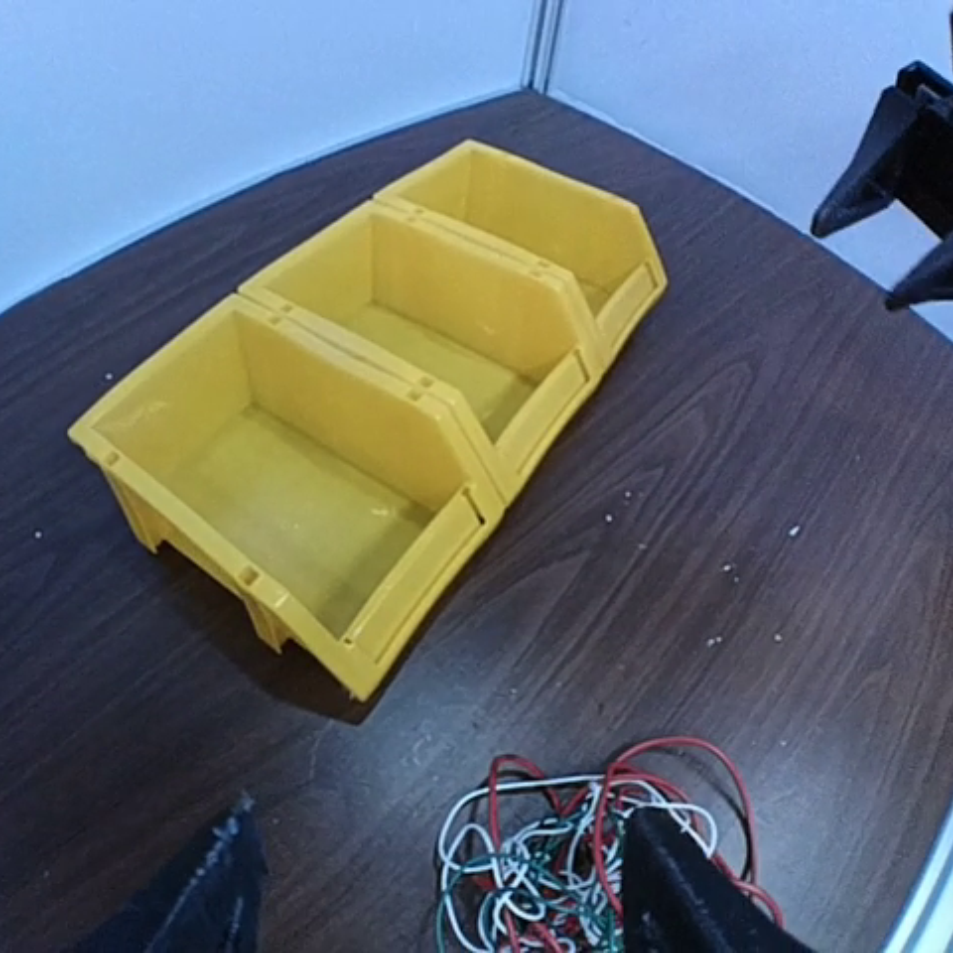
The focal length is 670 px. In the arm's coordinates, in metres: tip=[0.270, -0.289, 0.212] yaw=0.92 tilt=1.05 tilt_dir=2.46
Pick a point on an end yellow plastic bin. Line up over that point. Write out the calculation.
End yellow plastic bin: pixel (326, 487)
Going straight down, the gripper lands at: (409, 890)
Error right in the picture ≈ -0.052 m
Error up in the picture ≈ 0.205 m
Picture right, in the arm's axes = (cos(yaw), sin(yaw)) = (cos(0.92), sin(0.92)) = (0.606, 0.796)
Picture up, in the arm's axes = (-sin(yaw), cos(yaw)) = (-0.796, 0.606)
Move = error right × picture right + error up × picture up = -0.052 × (0.606, 0.796) + 0.205 × (-0.796, 0.606) = (-0.195, 0.083) m
New position = tip + move = (0.270, -0.289) + (-0.195, 0.083) = (0.075, -0.206) m
Distance to move = √((-0.195)² + 0.083²) = 0.212 m
Lined up already (within 0.02 m)? 0.212 ≥ 0.02, so no
